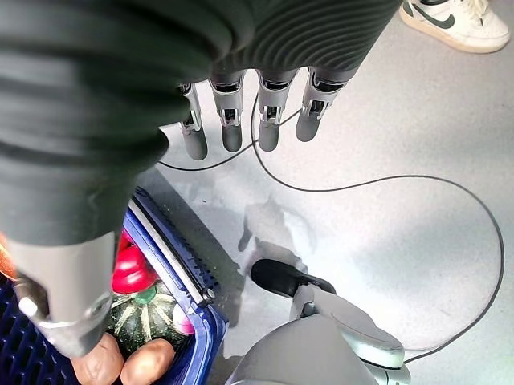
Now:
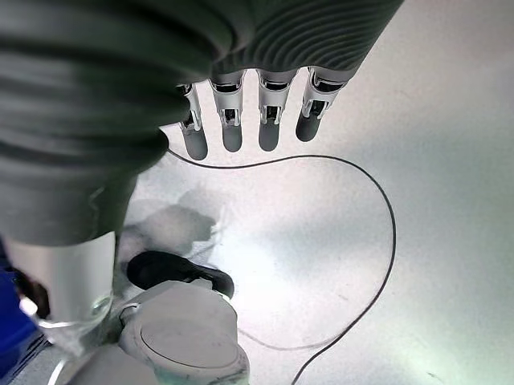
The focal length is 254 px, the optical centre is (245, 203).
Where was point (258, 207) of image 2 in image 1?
[353, 225]
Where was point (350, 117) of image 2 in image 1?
[447, 136]
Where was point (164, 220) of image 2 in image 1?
[272, 237]
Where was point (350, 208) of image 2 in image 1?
[451, 225]
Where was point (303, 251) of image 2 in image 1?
[401, 266]
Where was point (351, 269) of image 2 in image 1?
[454, 285]
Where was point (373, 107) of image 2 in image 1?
[472, 123]
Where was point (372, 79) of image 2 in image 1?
[469, 96]
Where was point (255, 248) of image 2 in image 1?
[353, 262]
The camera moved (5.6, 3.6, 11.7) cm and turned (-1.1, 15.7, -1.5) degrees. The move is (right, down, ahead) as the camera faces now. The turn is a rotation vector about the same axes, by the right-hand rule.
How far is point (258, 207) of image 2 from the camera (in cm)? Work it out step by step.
Same point in image 1: (353, 225)
Lens distortion: small
With the camera's turn undone = (353, 225) rotated by (1.1, -15.7, 1.5) degrees = (277, 220)
Parallax in x = 277 - 258 = 19 px
Pixels from centre = 277 - 245 = 32 px
Depth = (focal length * move right - pixels from centre * move ahead) / parallax = (254 * 5.6 - 32 * 11.7) / 19 = (1422.4 - 374.4) / 19 = 1048 / 19 = 55.2 cm
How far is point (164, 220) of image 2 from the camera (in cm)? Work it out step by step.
Same point in image 1: (272, 237)
Lens distortion: small
With the camera's turn undone = (272, 237) rotated by (1.1, -15.7, 1.5) degrees = (201, 232)
Parallax in x = 201 - 164 = 37 px
Pixels from centre = 201 - 245 = -44 px
Depth = (focal length * move right - pixels from centre * move ahead) / parallax = (254 * 5.6 - (-44) * 11.7) / 37 = (1422.4 - (-514.8)) / 37 = 1937.2 / 37 = 52.4 cm
